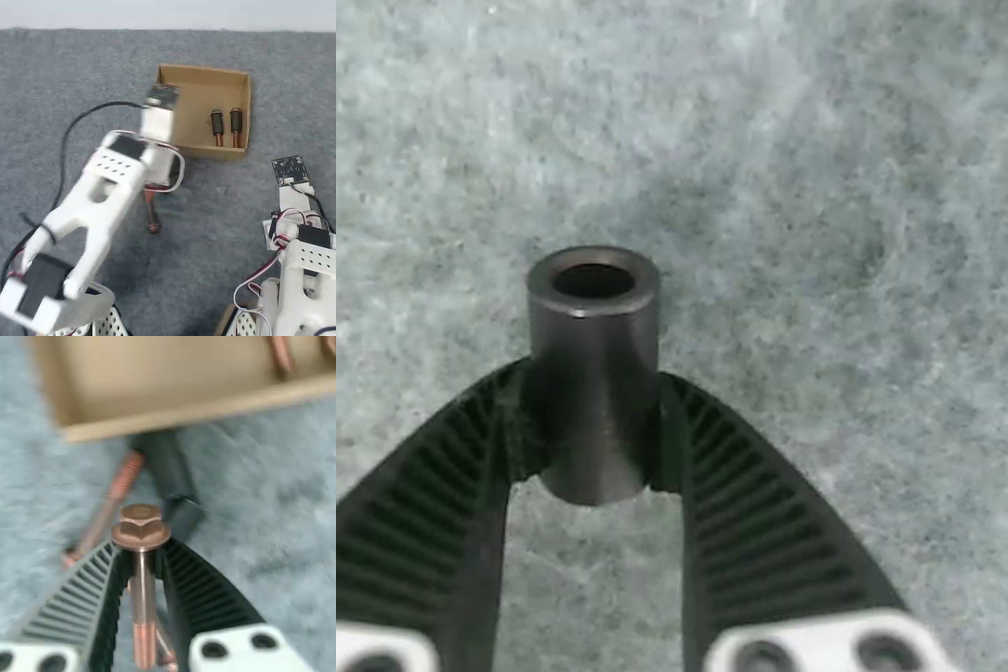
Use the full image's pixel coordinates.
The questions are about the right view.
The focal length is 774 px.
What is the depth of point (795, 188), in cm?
14.0
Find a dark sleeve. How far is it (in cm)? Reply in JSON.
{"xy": [592, 349], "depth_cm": 10.6}
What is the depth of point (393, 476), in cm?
9.7
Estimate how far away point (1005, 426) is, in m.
0.150
